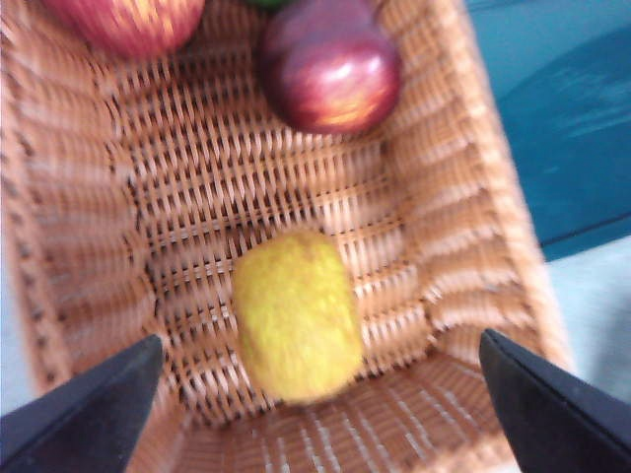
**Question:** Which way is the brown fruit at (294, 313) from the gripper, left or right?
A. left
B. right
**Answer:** A.

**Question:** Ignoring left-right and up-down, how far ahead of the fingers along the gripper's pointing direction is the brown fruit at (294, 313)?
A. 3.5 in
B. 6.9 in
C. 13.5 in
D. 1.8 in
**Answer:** D.

